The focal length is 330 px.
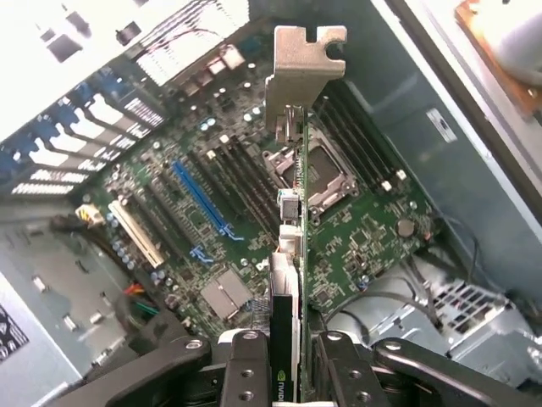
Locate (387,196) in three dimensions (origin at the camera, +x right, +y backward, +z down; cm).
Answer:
(13.4, -38.2, -1.3)

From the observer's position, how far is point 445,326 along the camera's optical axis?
1.113 ft

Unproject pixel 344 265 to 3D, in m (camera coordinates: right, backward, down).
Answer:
(0.085, -0.383, 0.067)

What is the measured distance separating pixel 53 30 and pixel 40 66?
0.149 feet

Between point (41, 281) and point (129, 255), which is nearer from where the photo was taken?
point (41, 281)

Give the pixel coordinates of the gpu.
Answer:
(290,254)

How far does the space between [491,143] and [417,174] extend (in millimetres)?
135

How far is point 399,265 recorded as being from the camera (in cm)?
39.6

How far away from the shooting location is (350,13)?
27.9cm

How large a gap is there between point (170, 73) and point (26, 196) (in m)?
0.177

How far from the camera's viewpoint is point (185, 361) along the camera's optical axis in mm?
91

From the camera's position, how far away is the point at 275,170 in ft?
1.226

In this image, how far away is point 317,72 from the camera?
4.42 inches

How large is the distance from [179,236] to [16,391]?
190 millimetres

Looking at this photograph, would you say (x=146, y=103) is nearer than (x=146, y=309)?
Yes

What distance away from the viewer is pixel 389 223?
383 millimetres

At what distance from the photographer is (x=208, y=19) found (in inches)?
11.25
